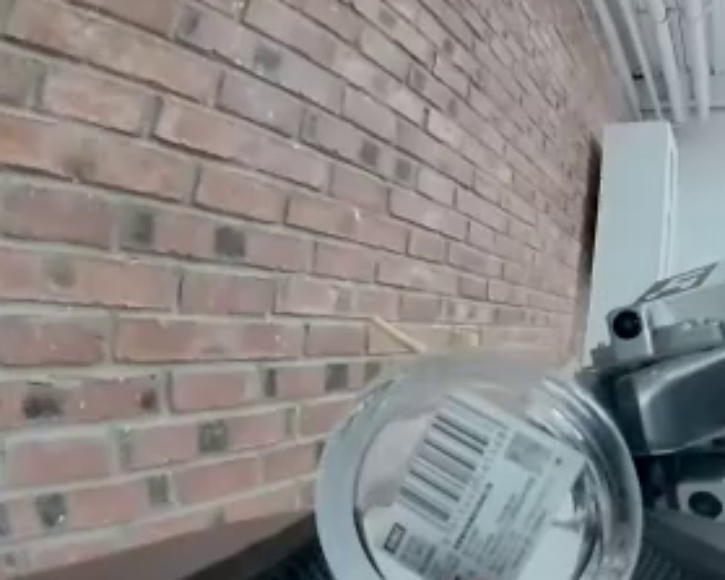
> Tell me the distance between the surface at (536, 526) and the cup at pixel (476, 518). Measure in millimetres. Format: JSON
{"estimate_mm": 12}
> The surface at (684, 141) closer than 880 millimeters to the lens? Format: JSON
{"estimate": false}
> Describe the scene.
A clear, round container with a barcode label is at the bottom of the view, next to dark gripper parts. Behind it is a brick wall that fills most of the picture. On the right there is a tall white object, with pale pipes above it.
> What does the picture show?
It shows a tilted close-up of a transparent round container with a printed label in front of a brick wall.
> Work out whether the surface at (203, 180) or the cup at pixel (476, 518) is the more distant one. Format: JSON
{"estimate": "surface at (203, 180)"}
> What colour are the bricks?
The bricks are reddish-brown with some dark patches.
